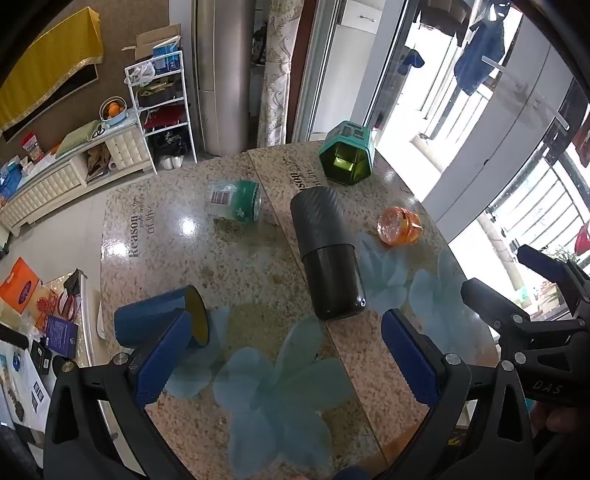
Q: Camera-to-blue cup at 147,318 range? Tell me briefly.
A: Its depth is about 8.2 inches.
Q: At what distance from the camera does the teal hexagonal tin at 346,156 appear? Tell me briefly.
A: Close to 14.7 inches.
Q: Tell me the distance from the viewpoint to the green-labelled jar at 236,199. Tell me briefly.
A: 12.3 inches or so.
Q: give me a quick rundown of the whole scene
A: A speckled stone-look table with pale blue flower prints has several containers on it, with black and blue gripper jaws reaching in from both sides. Behind it there's a white storage rack and a low cabinet along the wall on the left. On the right, a doorway leads to a bright balcony with clothes hanging up.
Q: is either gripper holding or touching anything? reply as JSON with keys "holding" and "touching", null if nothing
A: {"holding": null, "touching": null}
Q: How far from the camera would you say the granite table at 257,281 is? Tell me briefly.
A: I'd estimate 12.5 inches.
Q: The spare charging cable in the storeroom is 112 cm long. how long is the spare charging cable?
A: The spare charging cable is 112 cm long.
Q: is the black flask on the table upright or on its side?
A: lying on its side
